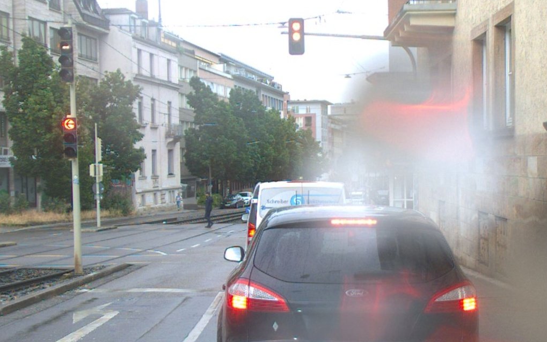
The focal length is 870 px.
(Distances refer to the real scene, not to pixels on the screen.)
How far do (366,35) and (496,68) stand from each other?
9696mm

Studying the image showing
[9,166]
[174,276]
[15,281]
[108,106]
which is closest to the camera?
[174,276]

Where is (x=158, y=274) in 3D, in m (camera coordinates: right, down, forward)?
(-2.46, 2.12, 18.69)

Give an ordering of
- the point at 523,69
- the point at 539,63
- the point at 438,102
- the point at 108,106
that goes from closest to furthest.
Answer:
the point at 539,63
the point at 523,69
the point at 438,102
the point at 108,106

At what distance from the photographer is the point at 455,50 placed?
18832 millimetres

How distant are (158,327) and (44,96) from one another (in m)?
44.9

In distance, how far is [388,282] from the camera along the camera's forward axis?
5.17 metres

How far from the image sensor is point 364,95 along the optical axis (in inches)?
972

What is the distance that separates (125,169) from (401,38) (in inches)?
1831

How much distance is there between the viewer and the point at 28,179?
206 feet

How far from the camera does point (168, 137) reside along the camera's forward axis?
80245mm

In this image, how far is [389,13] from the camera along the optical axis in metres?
22.3

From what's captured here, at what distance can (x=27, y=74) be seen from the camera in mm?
53658

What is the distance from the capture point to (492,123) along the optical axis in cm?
1552

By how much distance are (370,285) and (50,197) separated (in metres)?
54.5

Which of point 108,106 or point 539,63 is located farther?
point 108,106

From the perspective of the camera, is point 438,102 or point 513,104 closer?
point 513,104

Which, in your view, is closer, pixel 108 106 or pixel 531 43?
pixel 531 43

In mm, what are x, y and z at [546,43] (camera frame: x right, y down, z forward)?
(3862, -1717, 12141)

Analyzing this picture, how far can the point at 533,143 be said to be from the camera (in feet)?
42.0

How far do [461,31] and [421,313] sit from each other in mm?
13810

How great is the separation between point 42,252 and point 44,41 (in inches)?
1501

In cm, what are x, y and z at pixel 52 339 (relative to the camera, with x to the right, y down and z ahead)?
(-248, 181, 984)
